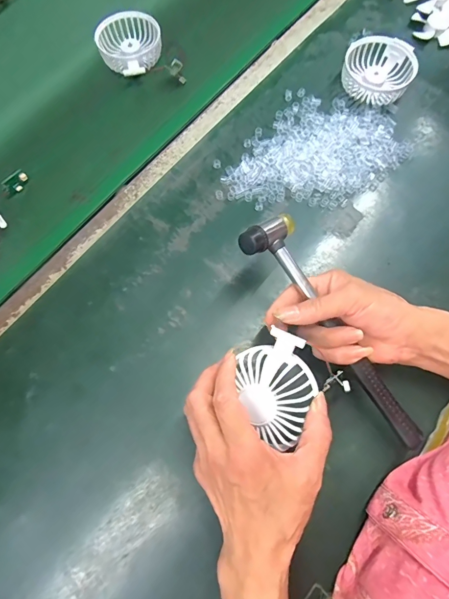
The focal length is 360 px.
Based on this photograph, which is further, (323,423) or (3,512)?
(3,512)

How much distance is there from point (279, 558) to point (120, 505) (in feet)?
0.52

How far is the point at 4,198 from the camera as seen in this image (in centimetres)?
42.4

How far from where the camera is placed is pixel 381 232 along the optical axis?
415 millimetres

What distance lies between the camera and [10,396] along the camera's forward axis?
0.35 metres

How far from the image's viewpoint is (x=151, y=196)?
1.392ft

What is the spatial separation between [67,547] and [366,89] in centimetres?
60.2

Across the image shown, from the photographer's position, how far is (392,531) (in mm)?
270

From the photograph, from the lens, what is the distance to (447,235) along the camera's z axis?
419 millimetres

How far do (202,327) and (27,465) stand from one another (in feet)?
0.70

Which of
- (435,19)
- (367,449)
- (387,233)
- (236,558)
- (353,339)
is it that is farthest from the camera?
(435,19)

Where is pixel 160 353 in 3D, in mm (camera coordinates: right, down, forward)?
(-67, 56, 371)

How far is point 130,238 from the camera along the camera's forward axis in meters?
0.41

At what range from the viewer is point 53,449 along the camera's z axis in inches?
13.38

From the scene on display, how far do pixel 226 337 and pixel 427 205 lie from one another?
0.29 metres

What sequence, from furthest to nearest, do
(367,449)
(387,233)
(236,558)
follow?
1. (387,233)
2. (367,449)
3. (236,558)

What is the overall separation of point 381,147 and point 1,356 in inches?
19.47

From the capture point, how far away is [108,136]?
479mm

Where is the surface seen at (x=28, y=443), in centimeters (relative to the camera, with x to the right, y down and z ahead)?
(-19.0, 13.9, 34.1)

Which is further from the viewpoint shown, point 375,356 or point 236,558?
point 375,356

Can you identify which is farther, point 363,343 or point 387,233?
point 387,233

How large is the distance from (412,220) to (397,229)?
0.02 metres

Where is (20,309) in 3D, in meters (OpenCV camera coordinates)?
(-0.224, 0.011, 0.385)
